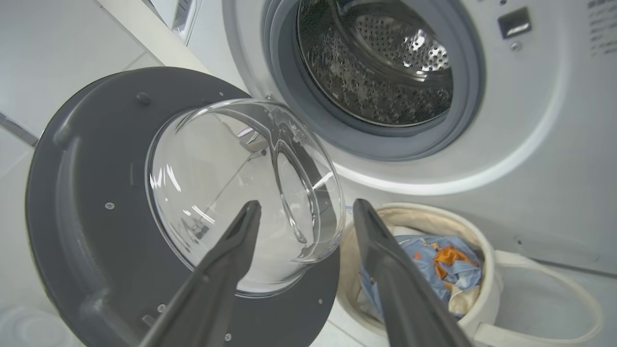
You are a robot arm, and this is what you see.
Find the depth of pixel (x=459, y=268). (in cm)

It's 32.2cm away.

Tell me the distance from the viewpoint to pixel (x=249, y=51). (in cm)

Around 39.5cm.

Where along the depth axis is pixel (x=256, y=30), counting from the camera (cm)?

I'd estimate 35.0cm.

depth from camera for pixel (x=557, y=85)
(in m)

Around 0.191m.

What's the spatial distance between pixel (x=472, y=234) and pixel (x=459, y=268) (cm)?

Just about 6.9cm.

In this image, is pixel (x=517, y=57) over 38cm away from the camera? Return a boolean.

False

